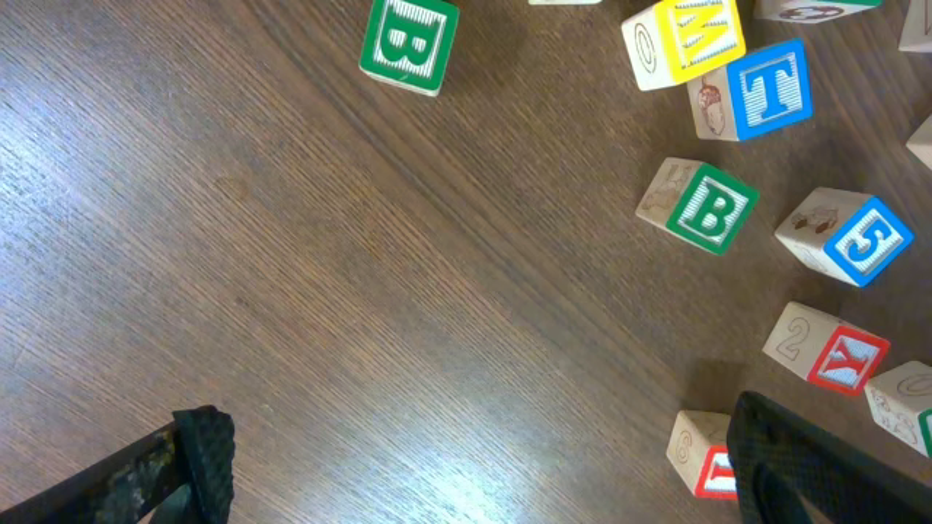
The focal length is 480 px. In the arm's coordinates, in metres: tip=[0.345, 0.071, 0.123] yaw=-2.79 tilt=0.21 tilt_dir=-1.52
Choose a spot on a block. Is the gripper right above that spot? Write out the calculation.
Block: pixel (842, 232)
Where the gripper would land: (446, 264)
Error right in the image: about 0.167 m
Error up in the image: about 0.021 m
Image right, in the arm's axes = (cos(yaw), sin(yaw)) = (cos(-2.79), sin(-2.79)) = (-0.939, -0.344)
Image up, in the arm's axes = (-sin(yaw), cos(yaw)) = (0.344, -0.939)
Move = error right * image right + error up * image up = 0.167 * (-0.939, -0.344) + 0.021 * (0.344, -0.939) = (-0.150, -0.077) m
Target = tip + move = (0.345, 0.071) + (-0.150, -0.077) = (0.195, -0.006) m
Distance to move = sqrt((-0.150)^2 + (-0.077)^2) = 0.169 m
Lined up (within 0.02 m)? 0.169 >= 0.02, so no
